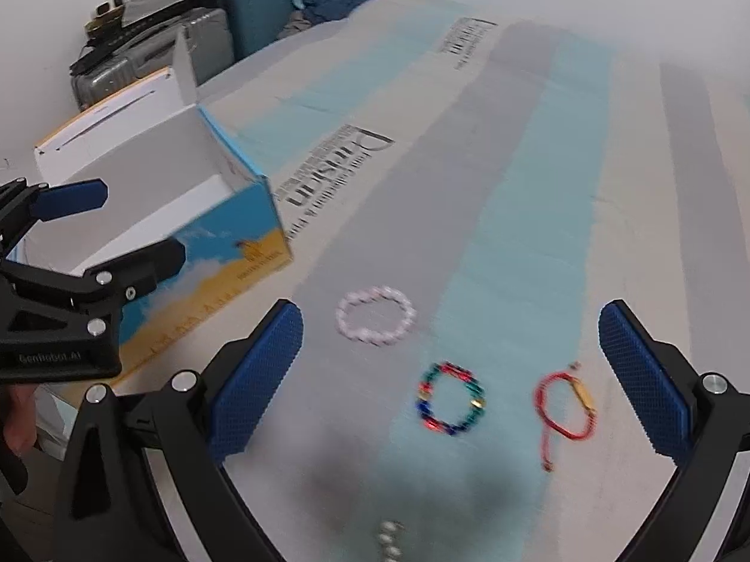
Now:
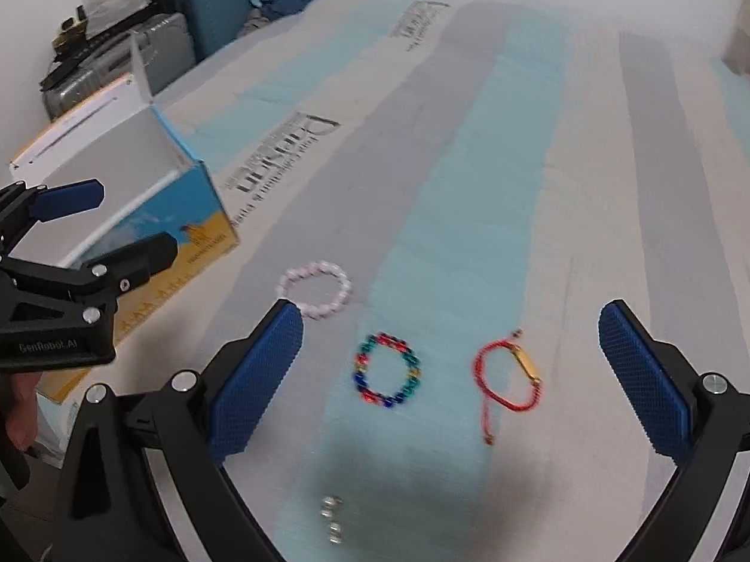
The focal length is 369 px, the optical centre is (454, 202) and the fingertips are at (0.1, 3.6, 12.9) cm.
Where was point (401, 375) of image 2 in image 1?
[465, 404]
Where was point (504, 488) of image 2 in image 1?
[560, 512]
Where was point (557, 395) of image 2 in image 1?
[608, 424]
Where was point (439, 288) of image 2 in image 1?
[501, 319]
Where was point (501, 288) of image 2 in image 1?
[559, 321]
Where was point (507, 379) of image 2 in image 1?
[565, 410]
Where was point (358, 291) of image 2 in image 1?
[421, 318]
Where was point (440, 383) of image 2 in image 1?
[502, 412]
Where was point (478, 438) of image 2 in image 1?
[538, 465]
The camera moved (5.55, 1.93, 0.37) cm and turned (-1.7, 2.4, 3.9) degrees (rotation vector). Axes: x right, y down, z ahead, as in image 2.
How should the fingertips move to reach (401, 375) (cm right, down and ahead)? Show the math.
In image 1: (465, 404)
Lens distortion: too large to triangulate
Depth ≈ 29.4 cm
Right of the camera ≈ -4.6 cm
Down from the camera ≈ 15.1 cm
From the fingertips = (right, down, depth) − fingertips = (-4.6, 15.1, 29.4) − (0.1, 3.6, 12.9) = (-4.7, 11.5, 16.5) cm
Between the fingers? no
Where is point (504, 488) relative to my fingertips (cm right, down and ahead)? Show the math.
In image 1: (560, 512)
Lens distortion: too large to triangulate
Depth ≈ 22.5 cm
Right of the camera ≈ 4.0 cm
Down from the camera ≈ 22.8 cm
From the fingertips = (right, down, depth) − fingertips = (4.0, 22.8, 22.5) − (0.1, 3.6, 12.9) = (3.9, 19.2, 9.6) cm
Between the fingers? no
